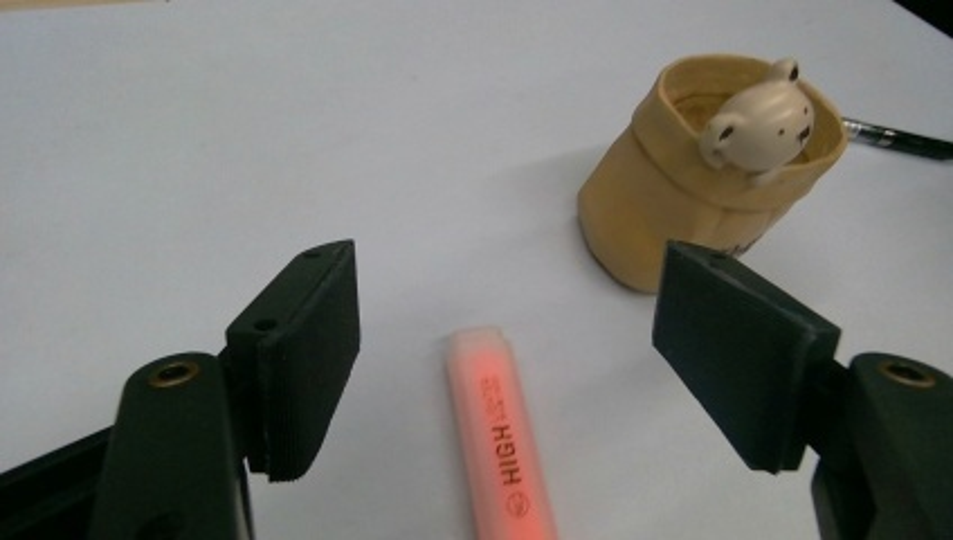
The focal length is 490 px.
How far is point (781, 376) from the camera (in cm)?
7.5
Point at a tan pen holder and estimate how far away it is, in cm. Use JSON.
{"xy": [695, 187], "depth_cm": 17.3}
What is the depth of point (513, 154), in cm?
26.3
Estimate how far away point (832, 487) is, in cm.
6.7
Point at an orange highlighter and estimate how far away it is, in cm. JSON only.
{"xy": [502, 444], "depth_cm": 16.6}
